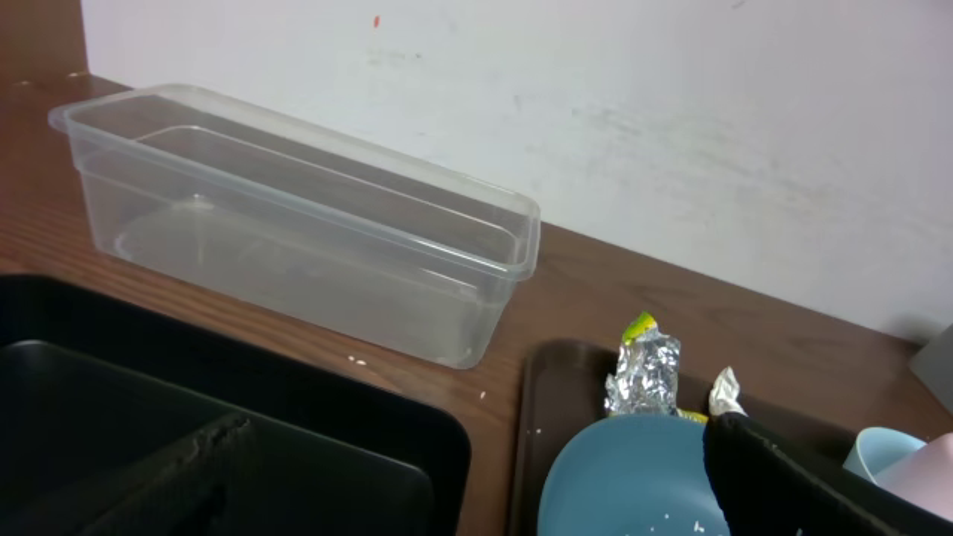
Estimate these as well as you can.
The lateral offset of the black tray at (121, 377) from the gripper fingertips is 20.1 cm left.
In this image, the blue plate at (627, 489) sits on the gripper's right.
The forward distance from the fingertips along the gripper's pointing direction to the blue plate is 12.8 cm.
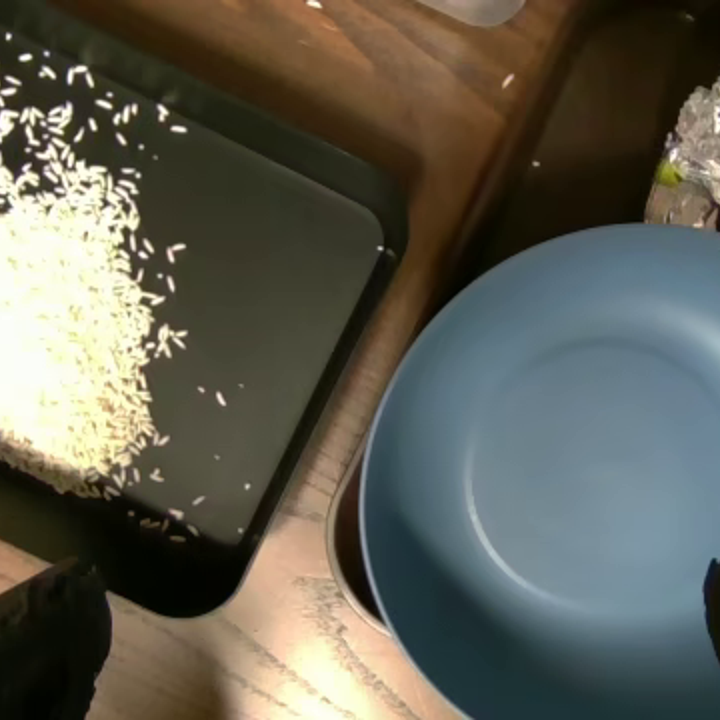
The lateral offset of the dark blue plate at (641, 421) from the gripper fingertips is 10.1 cm right.
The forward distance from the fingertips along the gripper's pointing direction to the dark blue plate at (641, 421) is 16.7 cm.
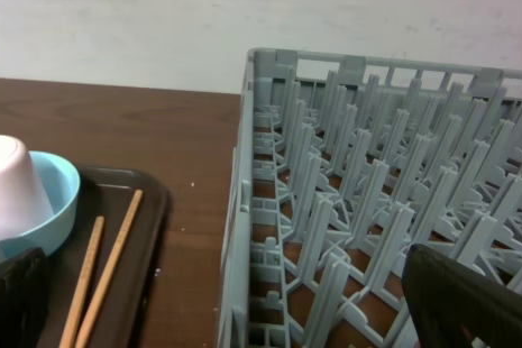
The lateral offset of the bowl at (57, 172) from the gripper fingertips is 14.9 cm left.
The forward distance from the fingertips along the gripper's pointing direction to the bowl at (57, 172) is 22.1 cm.
